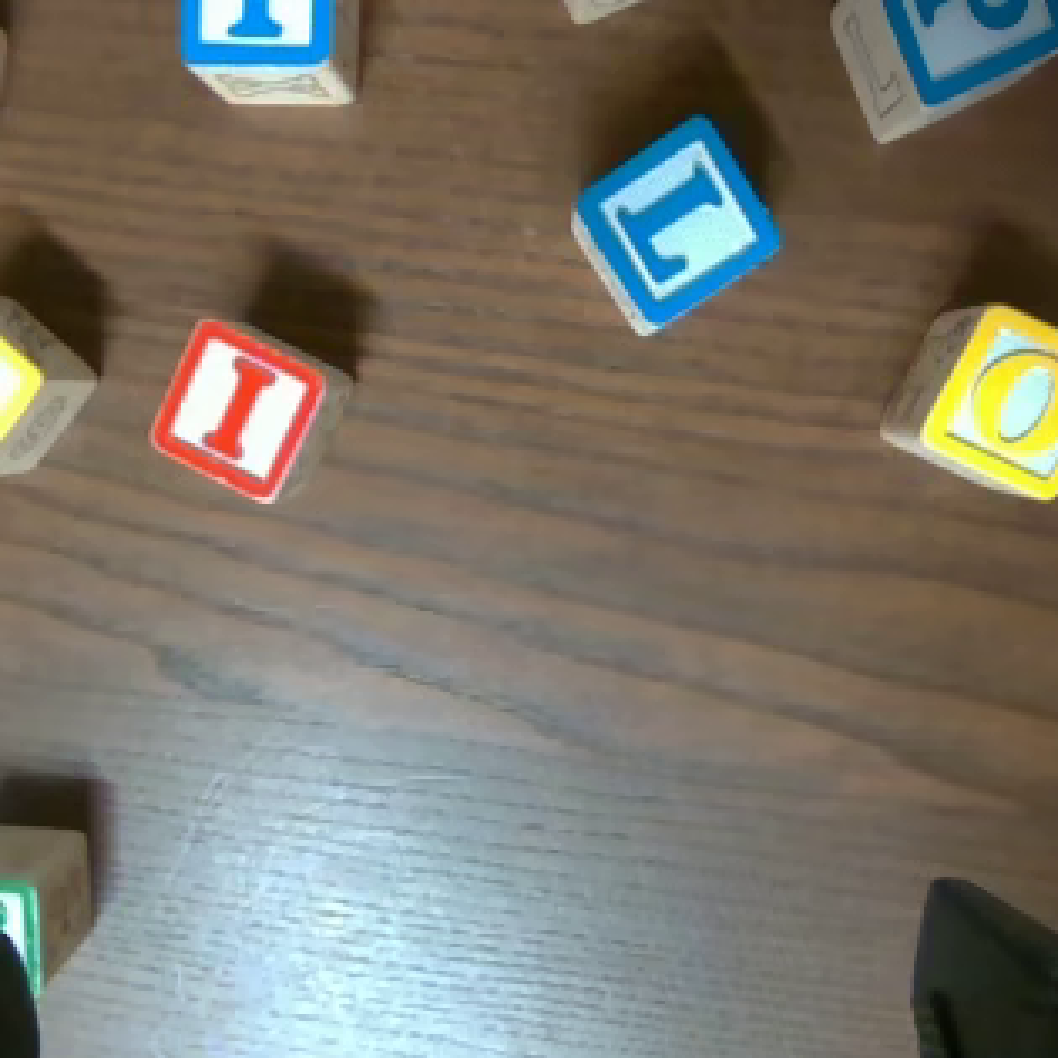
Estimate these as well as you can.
Toward the yellow-faced cube seen at (1005, 391): must the red-lettered block seen at (260, 398) shift left or right in the frame? right
Moving the red-lettered block seen at (260, 398) toward the blue-lettered cube seen at (676, 233): is that a move to the left or to the right in this view? right
I'm curious, is the blue-lettered cube seen at (676, 233) narrower than 0.06 m? yes
To land on the red-lettered block seen at (260, 398), should the blue-lettered cube seen at (676, 233) move up or down on screen? down
